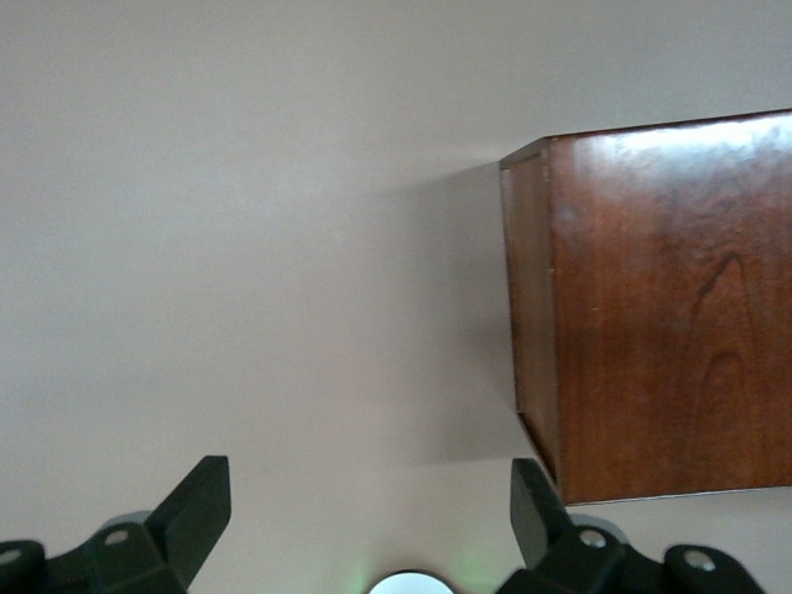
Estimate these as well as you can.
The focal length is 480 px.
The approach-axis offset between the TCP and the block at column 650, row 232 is 255 mm.
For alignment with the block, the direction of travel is right.
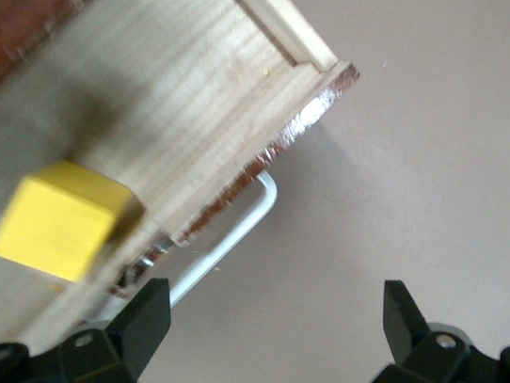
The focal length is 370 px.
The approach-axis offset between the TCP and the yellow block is 38 mm.
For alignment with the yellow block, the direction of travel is left.
